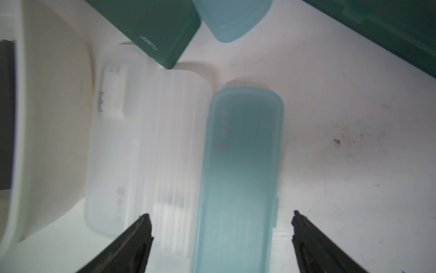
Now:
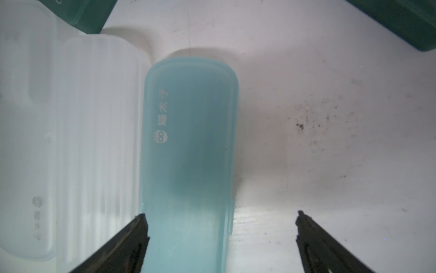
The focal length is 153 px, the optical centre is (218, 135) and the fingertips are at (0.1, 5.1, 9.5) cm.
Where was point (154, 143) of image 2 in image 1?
[214, 151]
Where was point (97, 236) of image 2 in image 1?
[164, 223]
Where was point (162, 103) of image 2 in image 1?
[223, 120]
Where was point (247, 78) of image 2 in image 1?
[291, 102]
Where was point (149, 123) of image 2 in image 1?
[211, 135]
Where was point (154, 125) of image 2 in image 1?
[216, 137]
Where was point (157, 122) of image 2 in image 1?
[218, 135]
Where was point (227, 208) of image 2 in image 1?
[273, 206]
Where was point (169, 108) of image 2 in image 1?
[228, 124]
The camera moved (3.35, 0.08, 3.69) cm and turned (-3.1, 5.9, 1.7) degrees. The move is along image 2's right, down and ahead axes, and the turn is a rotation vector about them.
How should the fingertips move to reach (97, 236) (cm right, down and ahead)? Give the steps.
Same point in image 1: (164, 223)
Lens distortion: small
Without the rotation = (164, 223) rotated by (3.1, -5.9, -1.7) degrees = (150, 217)
Disparity in x = 150 - 97 = 53 px
Pixels from centre = 150 - 218 = -68 px
Depth = (focal length × move right - pixels from centre × move ahead) / disparity = (153 × 3.35 - (-68) × 3.69) / 53 = (512.55 - (-250.92)) / 53 = 763.47 / 53 = 14.4 cm
Right of the camera ≈ -11.4 cm
Down from the camera ≈ 8.8 cm
Offset = (right, down, depth) - fingertips = (-11.4, 8.8, 14.4) - (0.1, 5.1, 9.5) = (-11.5, 3.7, 4.9) cm
Would the fingertips close on that exact spot? no
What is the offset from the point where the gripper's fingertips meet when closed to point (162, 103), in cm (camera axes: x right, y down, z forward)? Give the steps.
Same point in image 1: (223, 120)
Lens distortion: small
Without the rotation = (223, 120) rotated by (3.1, -5.9, -1.7) degrees = (207, 112)
Disparity in x = 207 - 162 = 45 px
Pixels from centre = 207 - 218 = -11 px
Depth = (focal length × move right - pixels from centre × move ahead) / disparity = (153 × 3.35 - (-11) × 3.69) / 45 = (512.55 - (-40.59)) / 45 = 553.14 / 45 = 12.3 cm
Right of the camera ≈ -4.5 cm
Down from the camera ≈ -2.4 cm
Offset = (right, down, depth) - fingertips = (-4.5, -2.4, 12.3) - (0.1, 5.1, 9.5) = (-4.6, -7.5, 2.8) cm
Would the fingertips close on that exact spot? no
